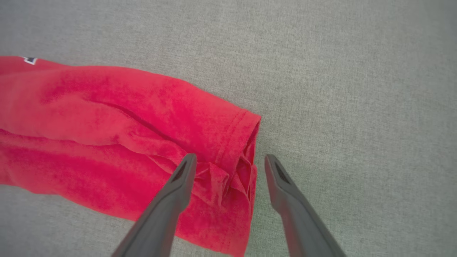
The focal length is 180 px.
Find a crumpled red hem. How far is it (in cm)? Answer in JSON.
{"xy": [246, 142], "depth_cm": 12.6}
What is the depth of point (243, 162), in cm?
13.0
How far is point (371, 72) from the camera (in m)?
0.17
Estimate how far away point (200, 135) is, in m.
0.13
